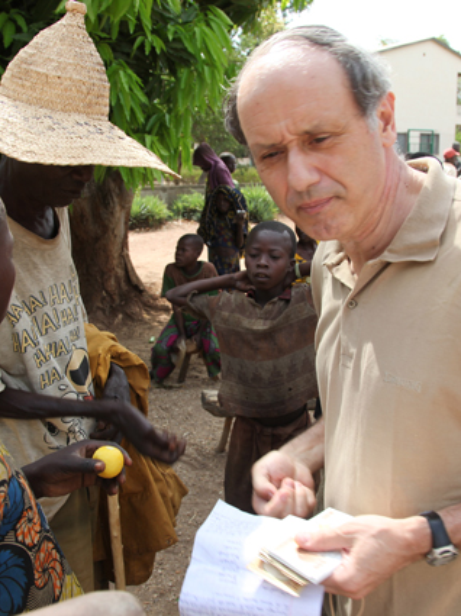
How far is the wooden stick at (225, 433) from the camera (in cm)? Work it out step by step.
Opposite edges: (229, 416), (219, 453)
True size ≈ 31.0 cm
Size in pixels = √((229 − 219)² + (453 − 416)²) = 38 px
Focal length ≈ 570 px
Depth = focal length × true size ÷ size in pixels = 570 × 31.0 ÷ 38 = 465.0 cm
